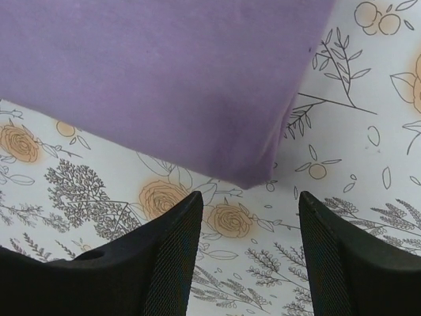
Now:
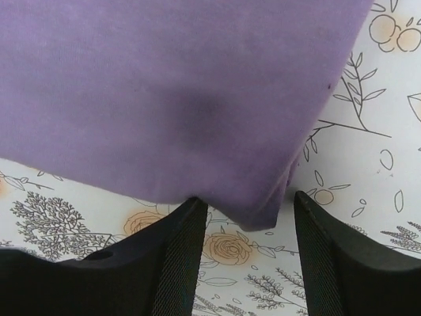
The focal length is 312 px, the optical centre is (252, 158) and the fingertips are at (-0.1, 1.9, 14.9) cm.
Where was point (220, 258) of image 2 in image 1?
[223, 230]
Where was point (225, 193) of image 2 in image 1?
[227, 159]
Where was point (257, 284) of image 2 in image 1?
[256, 259]
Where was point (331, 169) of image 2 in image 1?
[324, 143]
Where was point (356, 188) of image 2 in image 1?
[347, 164]
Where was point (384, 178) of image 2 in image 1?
[372, 154]
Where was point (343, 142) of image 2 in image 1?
[333, 118]
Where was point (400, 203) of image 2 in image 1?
[388, 180]
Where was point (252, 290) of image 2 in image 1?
[252, 265]
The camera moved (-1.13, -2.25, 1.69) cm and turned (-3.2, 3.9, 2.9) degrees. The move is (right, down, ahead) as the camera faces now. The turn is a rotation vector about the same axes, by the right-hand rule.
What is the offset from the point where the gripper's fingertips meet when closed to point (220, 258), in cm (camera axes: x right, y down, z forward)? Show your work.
Match in image 1: (223, 230)
Lens distortion: small
With the camera's turn undone = (223, 230) rotated by (3.2, -3.9, -2.9) degrees = (205, 214)
Disparity in y = 214 − 258 = -44 px
Pixels from centre = 214 − 158 = 56 px
Depth = (focal length × move down − pixels from centre × move ahead) ÷ disparity = (312 × (-2.25) − 56 × 1.69) ÷ (-44) = (-702 − 94.64) ÷ (-44) = -796.64 ÷ (-44) = 18.1 cm
Right of the camera = (x − centre x) × depth ÷ focal length = (220 − 252) × 18.1 ÷ 312 = -1.9 cm
Down from the camera = (y − centre y) × depth ÷ focal length = (258 − 158) × 18.1 ÷ 312 = 5.8 cm
From the fingertips = (right, down, depth) − fingertips = (-1.9, 5.8, 18.1) − (-0.1, 1.9, 14.9) = (-1.8, 3.9, 3.2) cm
If I closed now, would that point be between the fingertips? no
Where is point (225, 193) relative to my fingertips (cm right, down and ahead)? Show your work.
Match in image 1: (227, 159)
Lens distortion: small
With the camera's turn undone = (227, 159) rotated by (3.2, -3.9, -2.9) degrees = (205, 143)
Disparity in y = 143 − 193 = -50 px
Pixels from centre = 143 − 158 = -15 px
Depth = (focal length × move down − pixels from centre × move ahead) ÷ disparity = (312 × (-2.25) − (-15) × 1.69) ÷ (-50) = (-702 − (-25.35)) ÷ (-50) = -676.65 ÷ (-50) = 13.5 cm
Right of the camera = (x − centre x) × depth ÷ focal length = (225 − 252) × 13.5 ÷ 312 = -1.2 cm
Down from the camera = (y − centre y) × depth ÷ focal length = (193 − 158) × 13.5 ÷ 312 = 1.5 cm
From the fingertips = (right, down, depth) − fingertips = (-1.2, 1.5, 13.5) − (-0.1, 1.9, 14.9) = (-1.1, -0.4, -1.4) cm
If I closed now, would that point be between the fingertips? maybe
